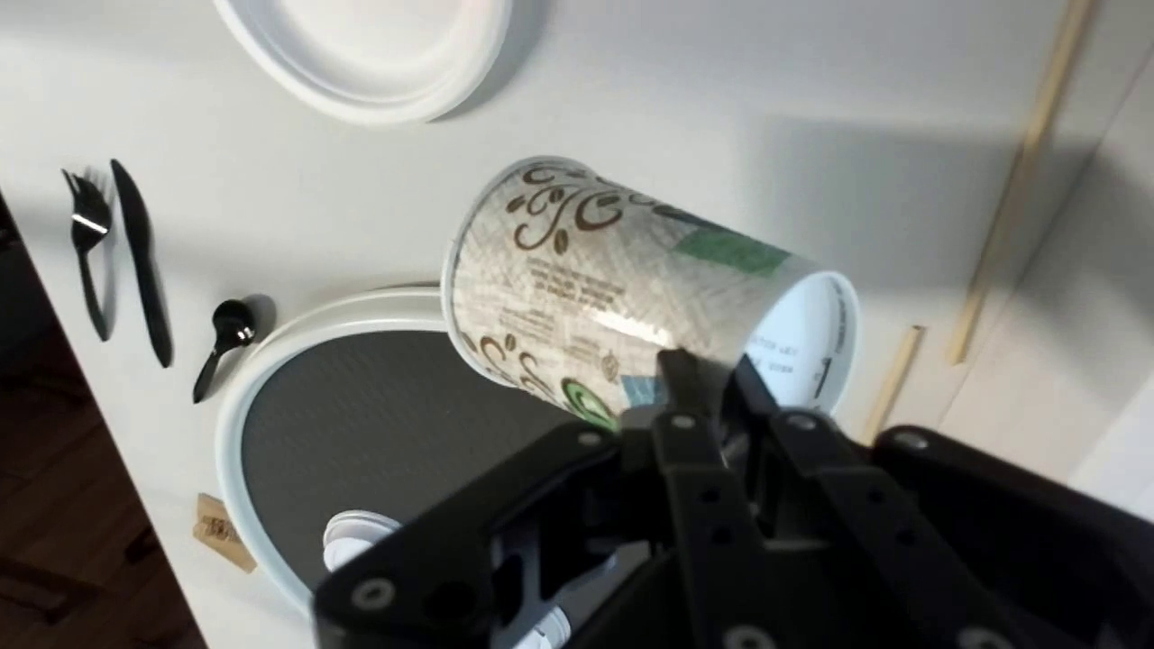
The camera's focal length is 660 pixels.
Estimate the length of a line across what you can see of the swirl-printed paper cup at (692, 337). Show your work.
Physical size ≈ 12.8 cm
Endpoints: (455, 237), (837, 399)
Size in pixels = √((837 - 455)² + (399 - 237)²) = 415 px
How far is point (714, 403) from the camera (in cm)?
15.8
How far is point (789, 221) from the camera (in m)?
0.310
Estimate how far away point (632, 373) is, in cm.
17.5
